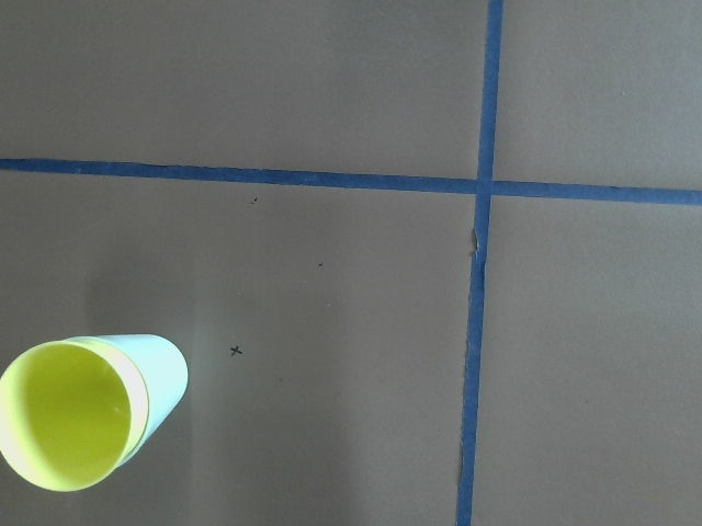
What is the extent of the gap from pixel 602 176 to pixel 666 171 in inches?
1.67

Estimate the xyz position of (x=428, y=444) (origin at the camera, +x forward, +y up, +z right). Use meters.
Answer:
(0.348, -0.126, 0.052)

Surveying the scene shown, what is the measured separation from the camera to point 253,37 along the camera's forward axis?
1.167 ft

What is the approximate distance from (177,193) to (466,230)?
0.669ft

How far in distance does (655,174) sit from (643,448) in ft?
0.608

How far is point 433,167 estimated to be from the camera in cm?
34.9

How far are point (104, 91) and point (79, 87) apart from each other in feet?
0.062

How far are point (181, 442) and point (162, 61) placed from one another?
269mm

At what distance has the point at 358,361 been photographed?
0.350 metres

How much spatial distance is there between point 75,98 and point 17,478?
0.909 feet

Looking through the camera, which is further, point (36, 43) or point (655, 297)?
point (36, 43)

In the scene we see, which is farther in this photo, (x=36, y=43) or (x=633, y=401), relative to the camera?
(x=36, y=43)

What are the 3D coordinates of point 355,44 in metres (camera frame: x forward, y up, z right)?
(0.352, 0.151, 0.002)

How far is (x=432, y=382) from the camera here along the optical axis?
348 millimetres

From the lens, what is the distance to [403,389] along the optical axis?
349mm

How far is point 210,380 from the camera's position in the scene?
0.355m

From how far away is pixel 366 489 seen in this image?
350 millimetres

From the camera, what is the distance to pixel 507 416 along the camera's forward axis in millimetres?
346

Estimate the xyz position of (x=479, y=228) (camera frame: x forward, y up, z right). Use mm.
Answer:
(347, 23, 87)

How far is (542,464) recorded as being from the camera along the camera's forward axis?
0.344 meters
